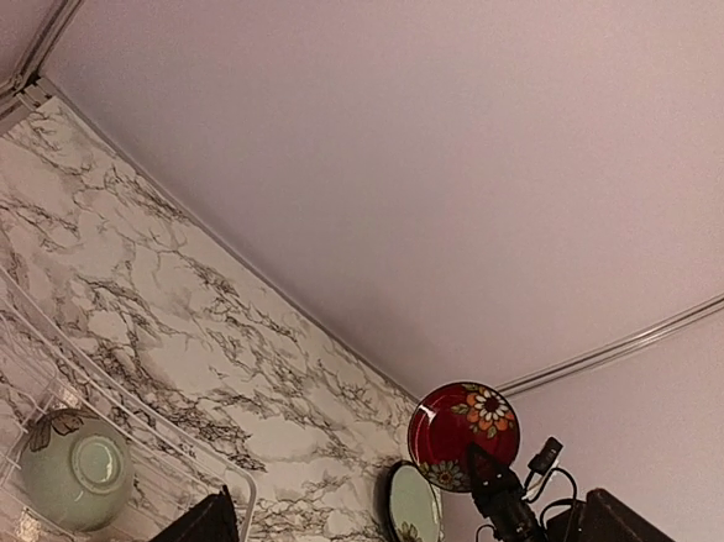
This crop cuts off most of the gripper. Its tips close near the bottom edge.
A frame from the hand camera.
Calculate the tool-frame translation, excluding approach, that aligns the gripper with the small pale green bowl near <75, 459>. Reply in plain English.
In the tool frame, pointing the fingers straight at the small pale green bowl near <75, 459> calls for a shift of 27.0 cm to the left and 13.4 cm down.
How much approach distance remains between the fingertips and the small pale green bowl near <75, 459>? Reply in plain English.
The remaining forward travel before the fingers are even with the small pale green bowl near <75, 459> is 11.3 cm.
